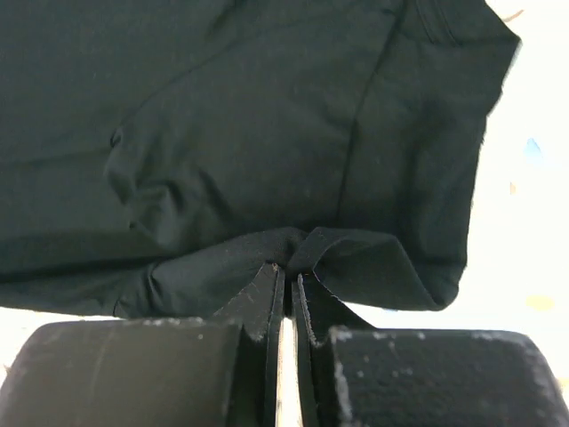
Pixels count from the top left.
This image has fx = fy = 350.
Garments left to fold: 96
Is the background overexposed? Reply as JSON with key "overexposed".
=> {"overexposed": true}
Can you see whether the spot at pixel (158,313) or the spot at pixel (468,204) is farther from the camera? Answer in a sentence.
=> Looking at the spot at pixel (158,313) and the spot at pixel (468,204), the one further back is the spot at pixel (158,313).
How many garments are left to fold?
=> There are 96 garments left to fold.
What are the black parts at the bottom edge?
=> Gripper fingers
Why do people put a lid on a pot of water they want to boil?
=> A lid traps heat, so the water boils faster.
What is the distance between the black t-shirt at (249,133) and the spot at pixel (548,304), measured point to point (cm)? Answer in a sentence.
=> A string stretched from the black t-shirt at (249,133) to the spot at pixel (548,304) would measure 22.9 cm.
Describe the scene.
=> A dark piece of fabric, which looks like a garment, lies on a very bright white surface. Two black gripper fingers reach in from the bottom and meet at the fabric's edge, where it is bunched up.
